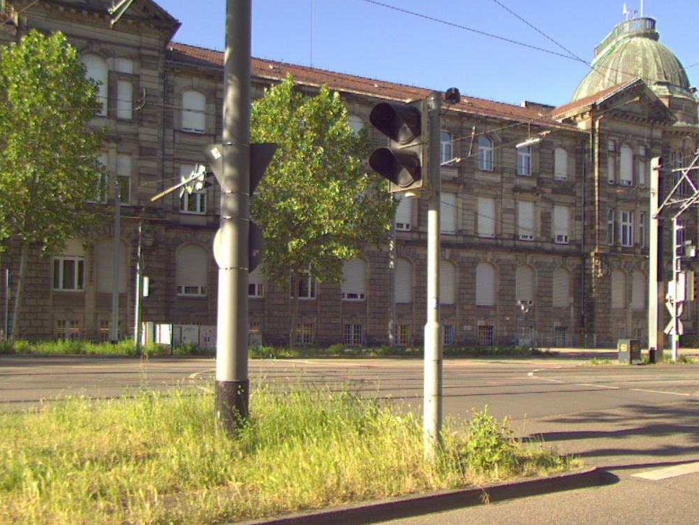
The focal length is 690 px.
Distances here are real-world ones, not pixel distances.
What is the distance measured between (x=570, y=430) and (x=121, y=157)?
107ft

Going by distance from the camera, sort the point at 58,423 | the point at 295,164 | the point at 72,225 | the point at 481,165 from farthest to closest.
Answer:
the point at 481,165 > the point at 72,225 > the point at 295,164 > the point at 58,423

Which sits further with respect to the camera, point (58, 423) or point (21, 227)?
point (21, 227)

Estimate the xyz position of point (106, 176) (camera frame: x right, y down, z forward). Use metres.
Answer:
(-12.90, -4.36, 36.13)

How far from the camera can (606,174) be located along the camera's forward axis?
180 ft

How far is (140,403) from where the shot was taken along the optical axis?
22.9 ft

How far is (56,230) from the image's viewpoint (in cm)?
3053

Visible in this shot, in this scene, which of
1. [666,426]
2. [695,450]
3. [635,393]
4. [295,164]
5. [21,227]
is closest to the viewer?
[695,450]

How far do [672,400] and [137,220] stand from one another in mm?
29913

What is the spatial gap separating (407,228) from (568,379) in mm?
31712

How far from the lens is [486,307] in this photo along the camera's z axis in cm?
4912

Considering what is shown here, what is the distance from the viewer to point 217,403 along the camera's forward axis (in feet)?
21.6

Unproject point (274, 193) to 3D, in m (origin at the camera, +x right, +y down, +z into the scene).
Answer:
(-3.70, -3.22, 33.89)

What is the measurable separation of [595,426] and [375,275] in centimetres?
3552

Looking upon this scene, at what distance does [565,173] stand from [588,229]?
440 centimetres

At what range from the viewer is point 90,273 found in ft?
115

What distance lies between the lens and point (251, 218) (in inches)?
288

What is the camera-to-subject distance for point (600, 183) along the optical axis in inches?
2109

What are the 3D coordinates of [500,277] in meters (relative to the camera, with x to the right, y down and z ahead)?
(10.59, 1.09, 49.62)

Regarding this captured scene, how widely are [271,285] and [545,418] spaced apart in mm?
32295

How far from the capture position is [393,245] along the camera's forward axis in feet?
149

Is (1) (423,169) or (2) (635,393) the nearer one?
(1) (423,169)

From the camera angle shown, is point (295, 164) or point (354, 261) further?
point (354, 261)
